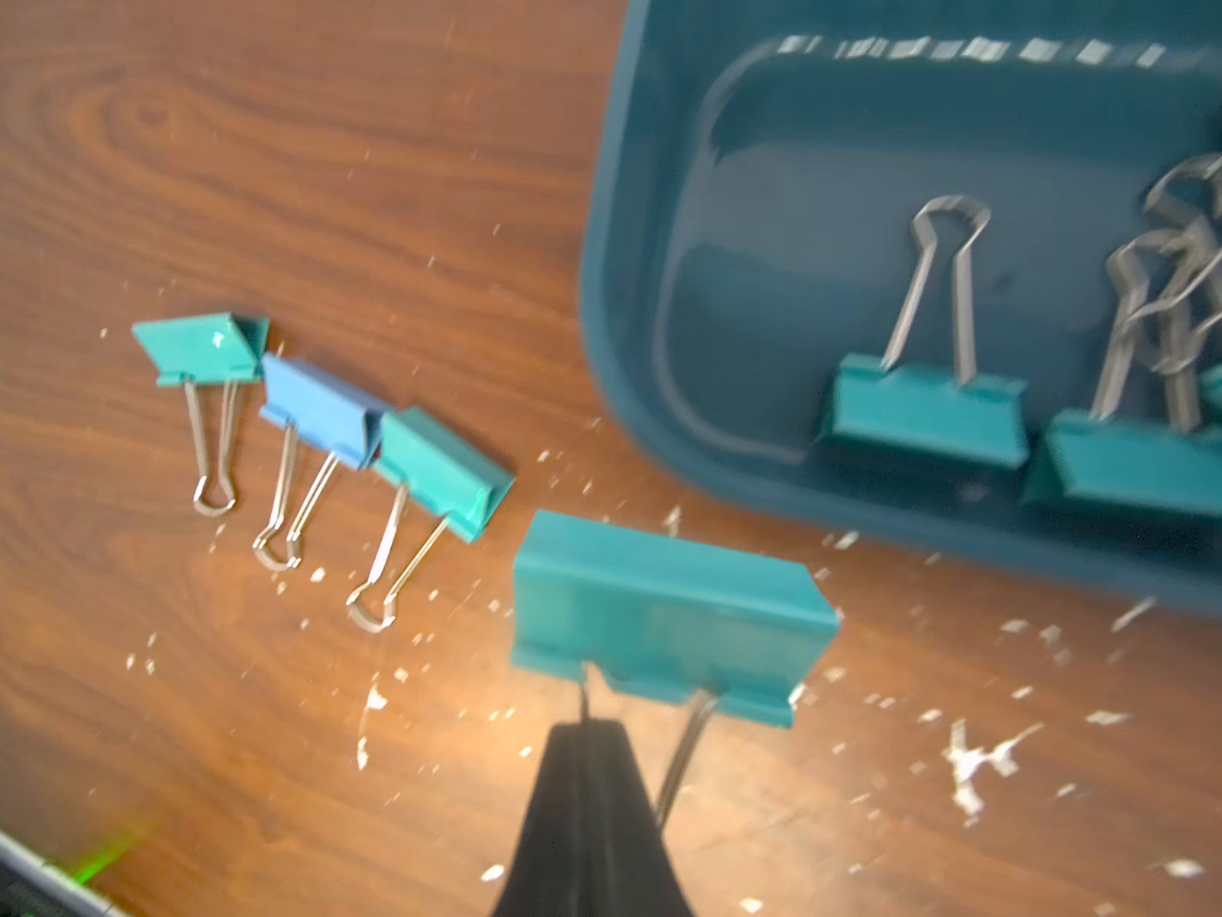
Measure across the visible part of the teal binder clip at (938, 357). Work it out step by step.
Physical span ≈ 8.6 cm
Opposite edges: (923, 453), (965, 197)
Span in pixels = √((965 − 923)² + (453 − 197)²) = 259 px
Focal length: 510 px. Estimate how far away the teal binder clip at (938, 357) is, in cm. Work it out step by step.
Depth = focal length × physical span ÷ span in pixels = 510 × 8.6 ÷ 259 = 16.9 cm
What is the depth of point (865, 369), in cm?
16.8
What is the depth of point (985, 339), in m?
0.170
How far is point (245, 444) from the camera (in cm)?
23.4
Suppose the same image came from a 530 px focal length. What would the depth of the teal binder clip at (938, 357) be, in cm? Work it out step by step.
Depth = focal length × physical span ÷ span in pixels = 530 × 8.6 ÷ 259 = 17.6 cm
